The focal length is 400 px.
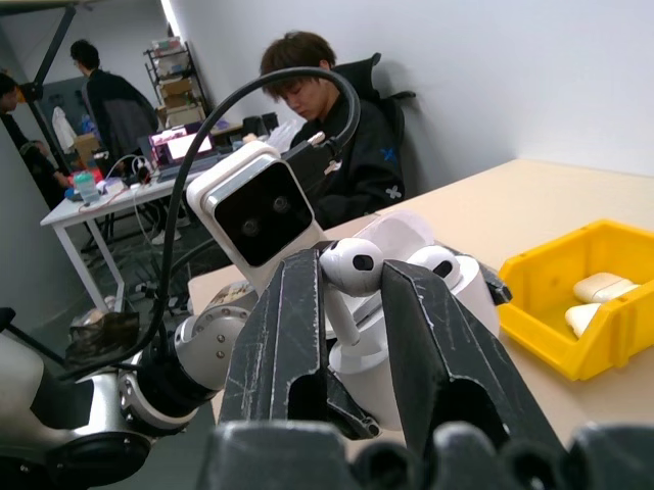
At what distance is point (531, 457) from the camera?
5.1cm

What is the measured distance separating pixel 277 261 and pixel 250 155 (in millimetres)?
50

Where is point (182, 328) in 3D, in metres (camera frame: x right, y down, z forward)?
(-0.095, 0.058, 0.276)

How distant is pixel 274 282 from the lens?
7.9 centimetres

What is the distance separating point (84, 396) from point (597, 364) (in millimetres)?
397

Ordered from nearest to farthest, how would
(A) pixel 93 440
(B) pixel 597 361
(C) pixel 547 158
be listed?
1. (A) pixel 93 440
2. (B) pixel 597 361
3. (C) pixel 547 158

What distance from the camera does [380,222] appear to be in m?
0.149

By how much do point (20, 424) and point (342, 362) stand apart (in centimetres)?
23.8

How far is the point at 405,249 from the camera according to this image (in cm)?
13.3

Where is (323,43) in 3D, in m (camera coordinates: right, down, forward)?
(0.006, -0.533, 1.071)

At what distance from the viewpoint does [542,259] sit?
0.415 m

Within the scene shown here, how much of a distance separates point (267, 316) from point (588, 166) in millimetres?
886

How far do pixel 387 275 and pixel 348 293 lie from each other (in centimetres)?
1.2

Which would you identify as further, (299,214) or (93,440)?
(93,440)

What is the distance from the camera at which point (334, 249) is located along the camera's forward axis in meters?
0.101

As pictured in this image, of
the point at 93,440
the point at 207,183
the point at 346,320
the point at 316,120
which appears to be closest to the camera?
the point at 346,320

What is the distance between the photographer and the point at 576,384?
333 mm

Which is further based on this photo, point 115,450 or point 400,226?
point 115,450

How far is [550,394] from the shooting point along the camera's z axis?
1.085 feet

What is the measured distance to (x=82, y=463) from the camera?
0.264 metres

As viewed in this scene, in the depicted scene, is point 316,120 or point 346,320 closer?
point 346,320

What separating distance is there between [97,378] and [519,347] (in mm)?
366

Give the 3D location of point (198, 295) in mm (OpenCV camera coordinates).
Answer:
(-206, 88, 682)
